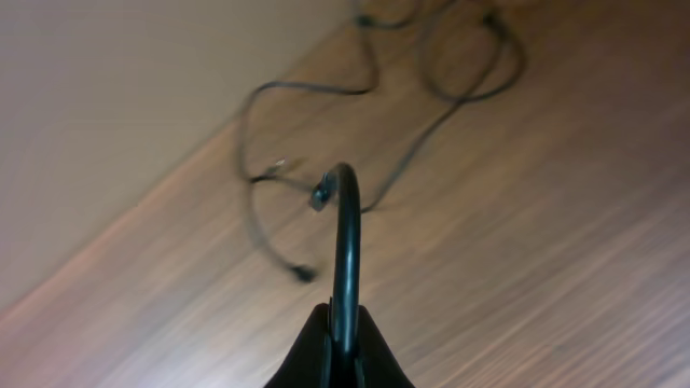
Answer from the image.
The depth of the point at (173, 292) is 52.6 cm.
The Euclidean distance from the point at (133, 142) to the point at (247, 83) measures 19.9 cm.
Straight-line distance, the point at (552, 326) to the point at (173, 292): 50.2 cm.
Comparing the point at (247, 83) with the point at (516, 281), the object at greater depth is the point at (247, 83).
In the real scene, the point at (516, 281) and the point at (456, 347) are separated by 9.9 cm, point to point.
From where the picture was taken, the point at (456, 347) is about 38.1 cm away.
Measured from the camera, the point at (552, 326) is 36.0 cm away.
